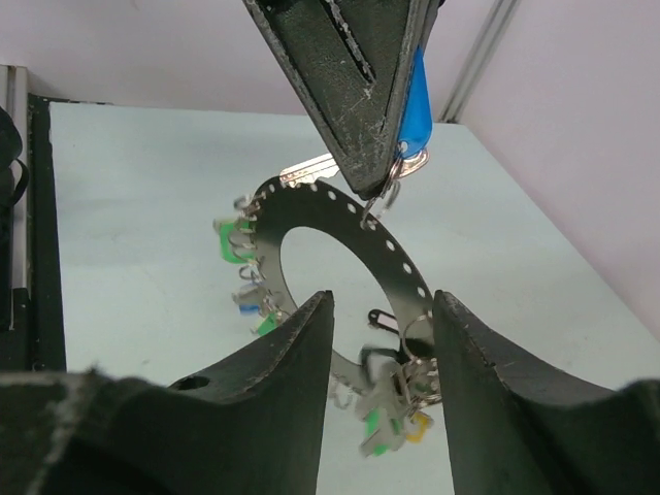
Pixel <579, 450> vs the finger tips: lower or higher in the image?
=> Lower.
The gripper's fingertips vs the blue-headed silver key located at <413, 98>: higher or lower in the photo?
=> Lower.
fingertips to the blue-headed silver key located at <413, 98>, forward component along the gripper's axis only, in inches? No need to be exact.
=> 2 inches.
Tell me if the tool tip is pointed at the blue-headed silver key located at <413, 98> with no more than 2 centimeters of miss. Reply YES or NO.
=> NO.
